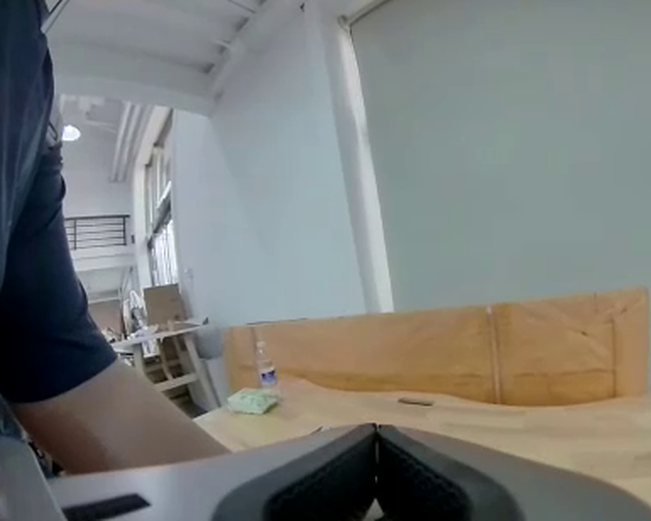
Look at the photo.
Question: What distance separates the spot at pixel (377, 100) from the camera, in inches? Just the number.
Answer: 43.5

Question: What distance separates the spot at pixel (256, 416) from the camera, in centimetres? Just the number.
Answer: 79.1

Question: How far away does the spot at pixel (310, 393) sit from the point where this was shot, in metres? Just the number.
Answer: 0.913

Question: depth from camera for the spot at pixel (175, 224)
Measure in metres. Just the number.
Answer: 2.786

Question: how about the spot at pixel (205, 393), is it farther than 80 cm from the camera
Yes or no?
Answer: Yes.

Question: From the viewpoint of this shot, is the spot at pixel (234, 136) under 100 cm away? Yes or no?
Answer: No.

